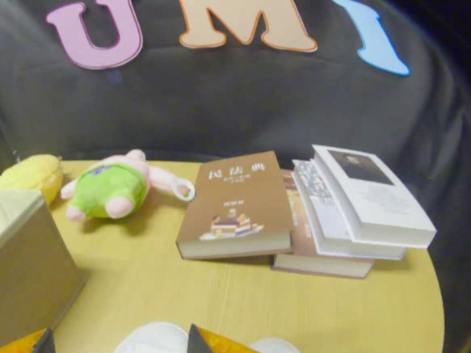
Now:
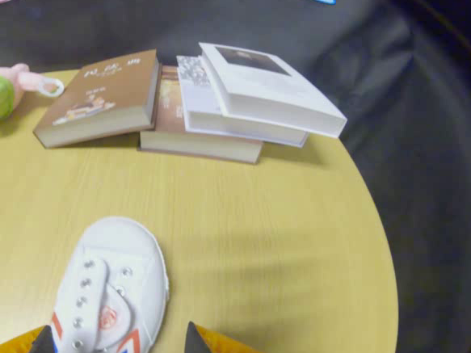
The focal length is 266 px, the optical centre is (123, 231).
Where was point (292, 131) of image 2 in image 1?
[397, 248]
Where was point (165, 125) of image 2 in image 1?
[299, 247]
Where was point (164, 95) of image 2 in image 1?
[291, 210]
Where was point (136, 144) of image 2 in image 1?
[269, 262]
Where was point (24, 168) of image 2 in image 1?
[164, 276]
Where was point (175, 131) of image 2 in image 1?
[308, 253]
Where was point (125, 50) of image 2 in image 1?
[232, 144]
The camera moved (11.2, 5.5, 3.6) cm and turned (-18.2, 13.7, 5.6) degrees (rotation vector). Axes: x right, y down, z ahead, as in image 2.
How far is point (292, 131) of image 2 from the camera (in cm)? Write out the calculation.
In image 1: (397, 248)
Lens distortion: too large to triangulate
Estimated depth ≈ 26.9 cm
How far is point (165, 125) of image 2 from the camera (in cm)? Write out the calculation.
In image 1: (299, 247)
Lens distortion: too large to triangulate
Estimated depth ≈ 32.1 cm
